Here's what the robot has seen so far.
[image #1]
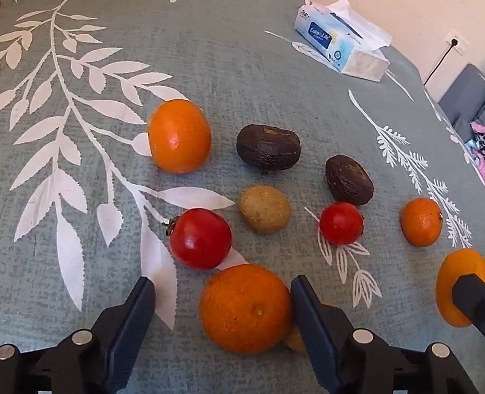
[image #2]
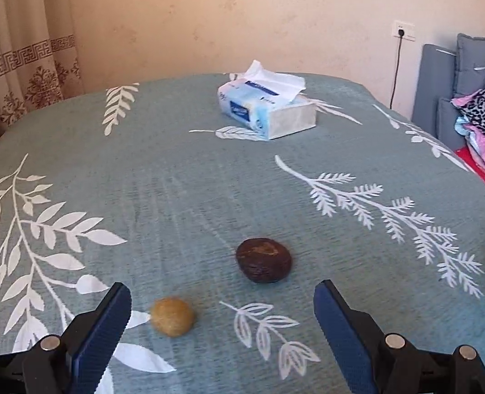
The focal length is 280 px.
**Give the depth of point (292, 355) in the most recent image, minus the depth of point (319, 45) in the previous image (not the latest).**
-18.4 centimeters.

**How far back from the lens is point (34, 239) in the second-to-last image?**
10.8 centimeters.

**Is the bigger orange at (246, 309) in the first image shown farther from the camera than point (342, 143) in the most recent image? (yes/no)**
No.

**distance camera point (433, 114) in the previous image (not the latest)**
40.4 centimeters.

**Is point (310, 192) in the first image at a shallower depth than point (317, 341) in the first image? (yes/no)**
No.

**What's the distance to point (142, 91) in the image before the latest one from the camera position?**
18.8 centimeters.

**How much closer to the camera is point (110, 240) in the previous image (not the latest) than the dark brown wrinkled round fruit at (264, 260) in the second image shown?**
6.8 centimeters.

